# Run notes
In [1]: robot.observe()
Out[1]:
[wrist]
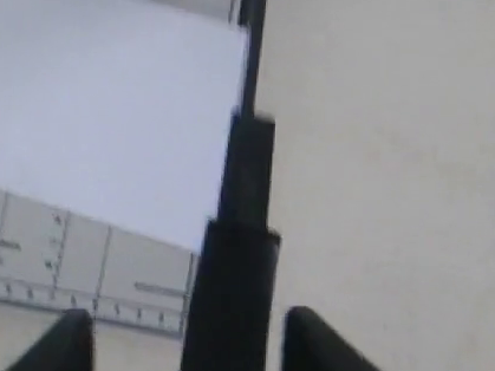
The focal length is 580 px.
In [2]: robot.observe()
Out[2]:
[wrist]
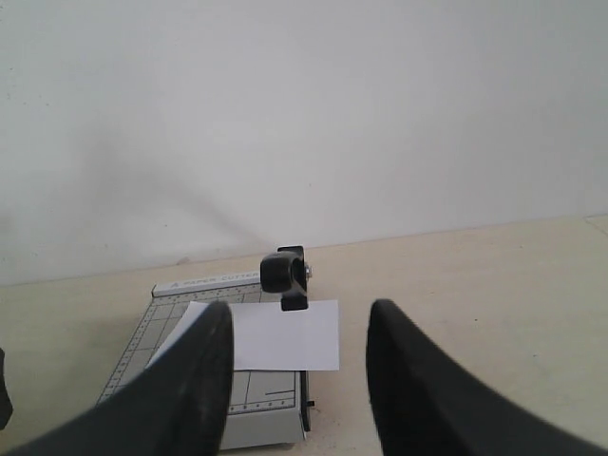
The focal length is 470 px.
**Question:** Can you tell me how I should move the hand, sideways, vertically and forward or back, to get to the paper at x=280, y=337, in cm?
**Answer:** left by 1.7 cm, then down by 20.7 cm, then forward by 28.3 cm

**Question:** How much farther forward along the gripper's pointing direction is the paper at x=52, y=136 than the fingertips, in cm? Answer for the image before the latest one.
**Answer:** 17.4 cm

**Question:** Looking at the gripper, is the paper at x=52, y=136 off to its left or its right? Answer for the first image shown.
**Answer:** left

